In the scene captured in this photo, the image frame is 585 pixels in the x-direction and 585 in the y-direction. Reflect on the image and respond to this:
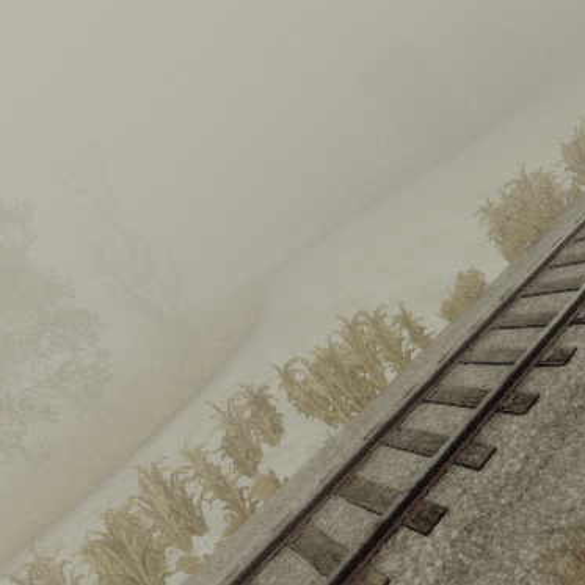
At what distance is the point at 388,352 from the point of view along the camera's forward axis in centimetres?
1101

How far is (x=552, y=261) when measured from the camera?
9.57 m

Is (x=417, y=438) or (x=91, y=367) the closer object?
(x=417, y=438)

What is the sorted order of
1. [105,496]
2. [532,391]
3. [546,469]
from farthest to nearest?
[105,496] > [532,391] > [546,469]

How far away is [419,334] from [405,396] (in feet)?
9.14

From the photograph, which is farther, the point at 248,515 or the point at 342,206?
the point at 342,206

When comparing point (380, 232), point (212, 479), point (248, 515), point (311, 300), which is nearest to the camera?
point (248, 515)

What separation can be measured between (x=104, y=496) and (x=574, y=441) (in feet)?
50.4

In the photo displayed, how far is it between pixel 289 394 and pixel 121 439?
11364 millimetres

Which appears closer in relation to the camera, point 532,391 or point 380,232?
point 532,391

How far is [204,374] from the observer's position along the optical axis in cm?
2293

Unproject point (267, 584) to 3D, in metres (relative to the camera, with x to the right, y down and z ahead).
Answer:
(-0.31, 3.69, 6.31)

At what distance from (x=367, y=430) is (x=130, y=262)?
27.0 metres

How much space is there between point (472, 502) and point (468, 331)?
4.35 metres

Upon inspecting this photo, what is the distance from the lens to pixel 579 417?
5.76m

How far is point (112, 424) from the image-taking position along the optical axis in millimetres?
24151

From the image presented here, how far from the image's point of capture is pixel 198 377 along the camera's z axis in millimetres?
23054

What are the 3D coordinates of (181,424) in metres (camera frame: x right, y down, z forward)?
(-4.13, 4.96, 18.92)
